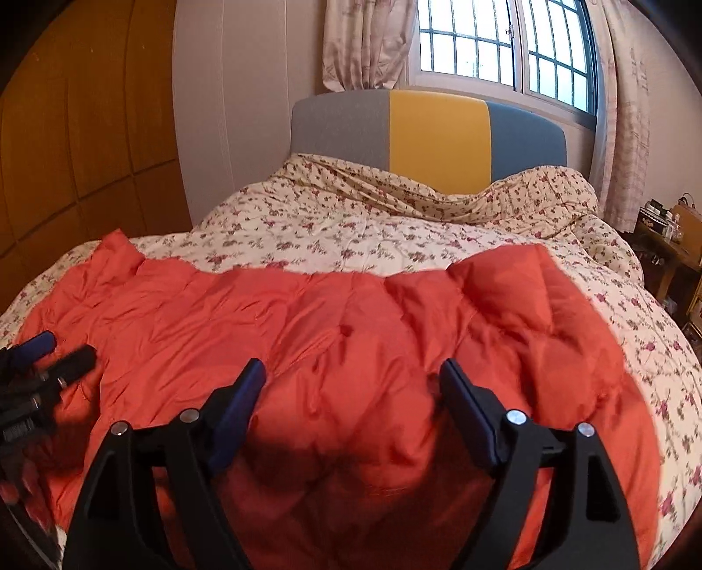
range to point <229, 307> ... 16.4 cm
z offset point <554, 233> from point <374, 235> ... 19.6 cm
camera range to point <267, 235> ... 45.1 cm
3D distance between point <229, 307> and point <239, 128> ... 148.9 cm
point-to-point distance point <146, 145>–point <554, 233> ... 203.9 cm
